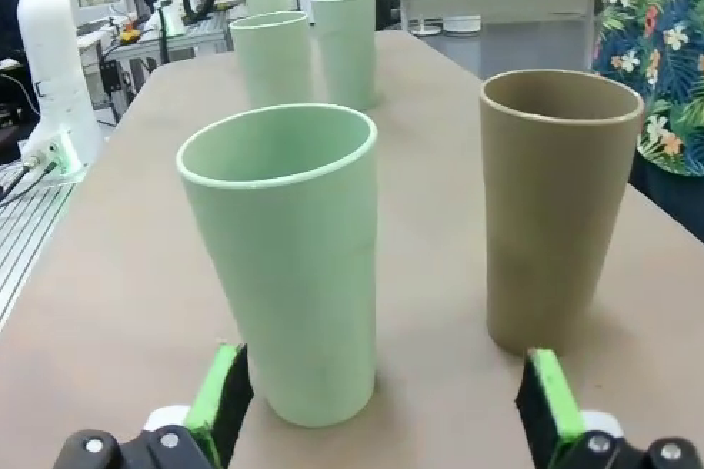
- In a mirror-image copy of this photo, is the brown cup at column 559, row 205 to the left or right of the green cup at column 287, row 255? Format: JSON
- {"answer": "left"}
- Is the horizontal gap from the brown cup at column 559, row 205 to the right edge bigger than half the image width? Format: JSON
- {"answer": "no"}
